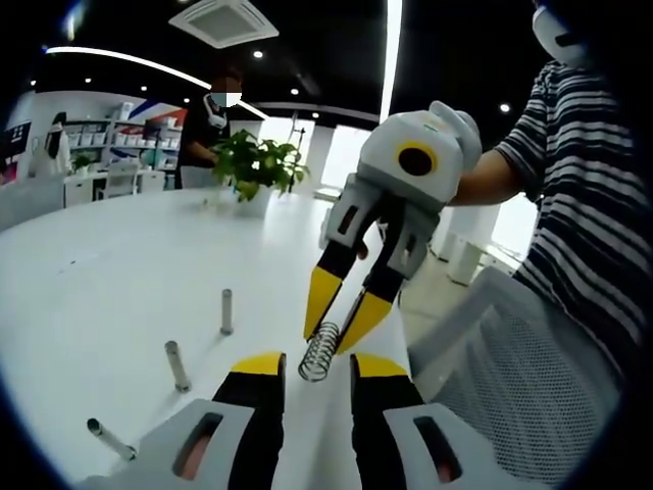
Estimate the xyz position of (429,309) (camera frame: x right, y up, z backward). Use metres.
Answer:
(1.161, -0.621, -2.115)

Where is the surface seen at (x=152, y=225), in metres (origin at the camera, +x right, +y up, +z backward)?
(-0.481, 0.079, -0.467)

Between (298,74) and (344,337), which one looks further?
(298,74)

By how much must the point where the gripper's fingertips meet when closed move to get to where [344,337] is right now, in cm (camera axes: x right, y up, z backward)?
(1.0, 0.4, -1.6)

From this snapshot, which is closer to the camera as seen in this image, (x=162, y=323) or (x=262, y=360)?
(x=262, y=360)

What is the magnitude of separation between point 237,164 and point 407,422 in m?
0.831

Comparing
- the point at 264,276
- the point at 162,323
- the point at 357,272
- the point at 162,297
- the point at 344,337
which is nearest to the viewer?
the point at 344,337

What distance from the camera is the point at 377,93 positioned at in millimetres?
3136

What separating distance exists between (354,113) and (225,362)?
5.042 meters

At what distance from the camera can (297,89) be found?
353.8 cm

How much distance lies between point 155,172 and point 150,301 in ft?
10.094

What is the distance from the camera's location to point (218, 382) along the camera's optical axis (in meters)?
0.161

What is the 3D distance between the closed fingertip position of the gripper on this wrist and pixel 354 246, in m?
0.075

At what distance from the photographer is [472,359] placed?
195mm

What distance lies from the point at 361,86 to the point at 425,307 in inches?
148.51

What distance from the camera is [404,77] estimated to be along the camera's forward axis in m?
2.276

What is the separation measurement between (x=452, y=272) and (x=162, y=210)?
12.509ft

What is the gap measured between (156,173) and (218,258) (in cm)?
298.9

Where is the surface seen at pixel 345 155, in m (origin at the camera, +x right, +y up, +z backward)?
(0.503, 2.209, -4.539)

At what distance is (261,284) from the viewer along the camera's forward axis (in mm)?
355

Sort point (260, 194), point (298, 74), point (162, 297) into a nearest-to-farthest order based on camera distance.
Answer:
point (162, 297) → point (260, 194) → point (298, 74)

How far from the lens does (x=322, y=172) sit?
4.717 m

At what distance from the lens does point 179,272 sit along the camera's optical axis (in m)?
0.311

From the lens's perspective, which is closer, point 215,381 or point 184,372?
point 184,372

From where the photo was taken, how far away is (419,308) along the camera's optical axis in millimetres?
2100

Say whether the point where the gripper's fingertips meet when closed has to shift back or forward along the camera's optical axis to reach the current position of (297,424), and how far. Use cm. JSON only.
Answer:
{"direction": "forward", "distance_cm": 2.8}

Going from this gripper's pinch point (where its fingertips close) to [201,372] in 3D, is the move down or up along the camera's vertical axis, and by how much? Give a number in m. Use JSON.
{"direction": "down", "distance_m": 0.058}
